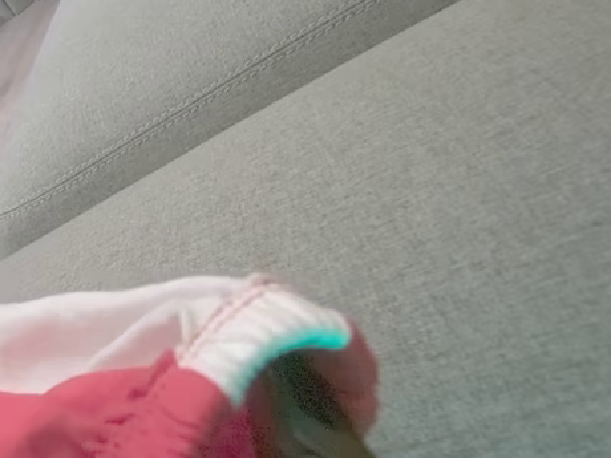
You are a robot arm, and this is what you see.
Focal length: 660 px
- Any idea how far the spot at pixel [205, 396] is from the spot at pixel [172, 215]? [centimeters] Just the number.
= 18
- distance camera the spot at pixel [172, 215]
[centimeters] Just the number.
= 26
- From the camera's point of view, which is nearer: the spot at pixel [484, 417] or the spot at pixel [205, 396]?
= spot at pixel [205, 396]
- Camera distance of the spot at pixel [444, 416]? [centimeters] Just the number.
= 14
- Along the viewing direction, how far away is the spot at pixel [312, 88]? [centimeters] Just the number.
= 30
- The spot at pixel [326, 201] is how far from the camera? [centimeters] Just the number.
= 21
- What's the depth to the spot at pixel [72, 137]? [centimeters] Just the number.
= 49
